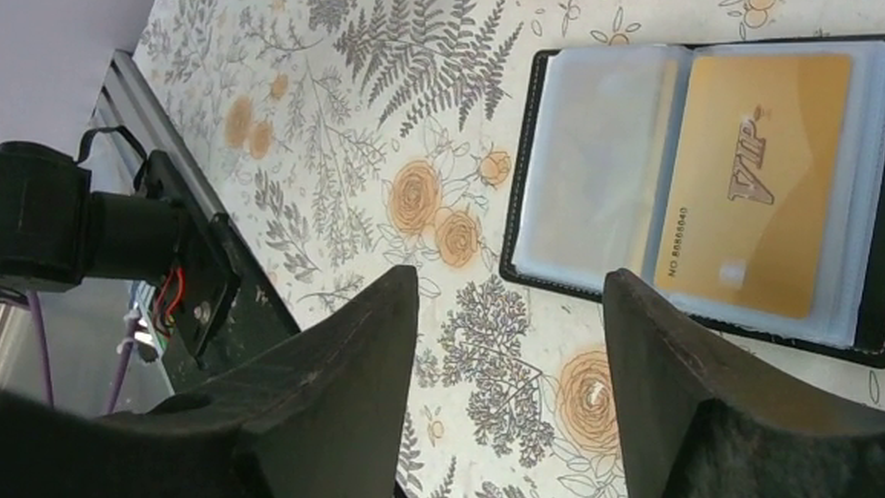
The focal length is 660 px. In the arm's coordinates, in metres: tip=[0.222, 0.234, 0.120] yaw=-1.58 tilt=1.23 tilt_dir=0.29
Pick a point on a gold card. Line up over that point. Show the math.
Gold card: pixel (755, 183)
Going straight down, the gripper lands at: (720, 312)
Offset right in the picture ~ 0.022 m
Offset up in the picture ~ 0.040 m
Picture right, in the arm's axes = (cos(yaw), sin(yaw)) = (cos(-1.58), sin(-1.58)) = (-0.009, -1.000)
Picture up, in the arm's axes = (-sin(yaw), cos(yaw)) = (1.000, -0.009)
Move = offset right * picture right + offset up * picture up = 0.022 * (-0.009, -1.000) + 0.040 * (1.000, -0.009) = (0.040, -0.022) m
New position = tip + move = (0.222, 0.234) + (0.040, -0.022) = (0.262, 0.212) m
Length of the move = sqrt(0.040**2 + (-0.022)**2) = 0.046 m
Lined up already (within 0.02 m)? 0.046 >= 0.02, so no
